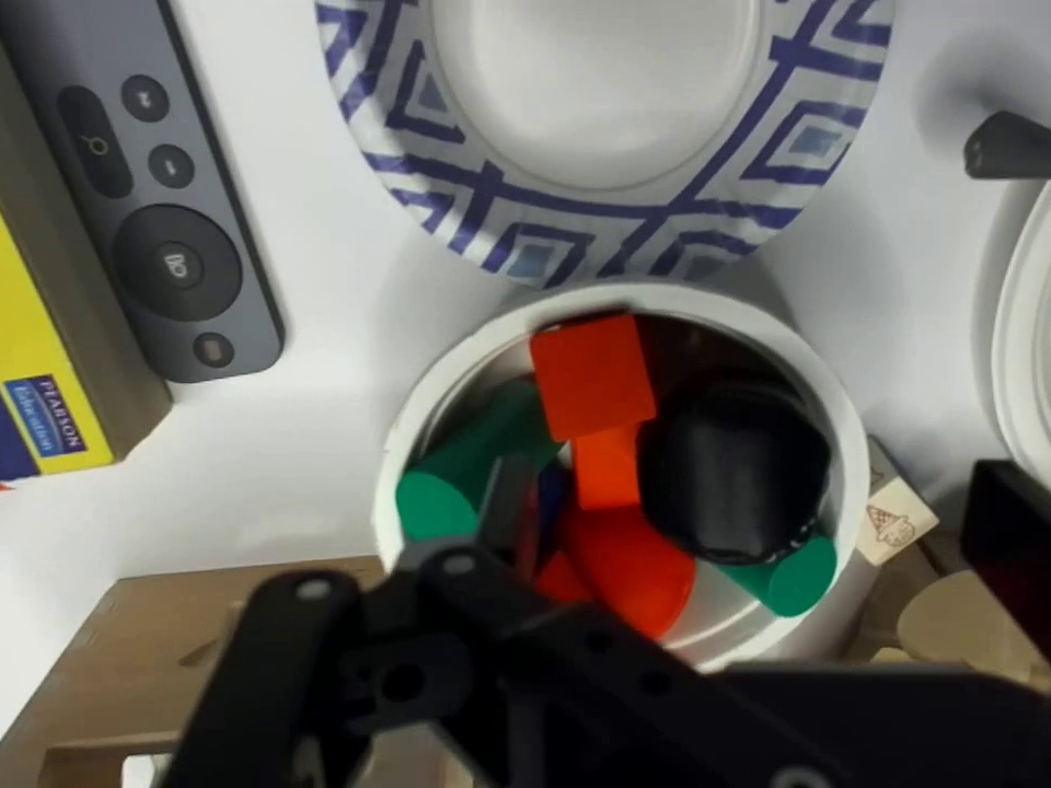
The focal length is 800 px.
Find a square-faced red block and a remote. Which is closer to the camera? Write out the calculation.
Square-faced red block: at (592, 377), depth ≈ 21.6 cm
Remote: at (149, 186), depth ≈ 24.4 cm
Depths: 21.6 < 24.4
Answer: square-faced red block
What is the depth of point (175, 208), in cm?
24.7
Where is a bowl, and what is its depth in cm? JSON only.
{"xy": [417, 409], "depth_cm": 23.0}
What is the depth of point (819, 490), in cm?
22.6
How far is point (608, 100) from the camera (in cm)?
24.7
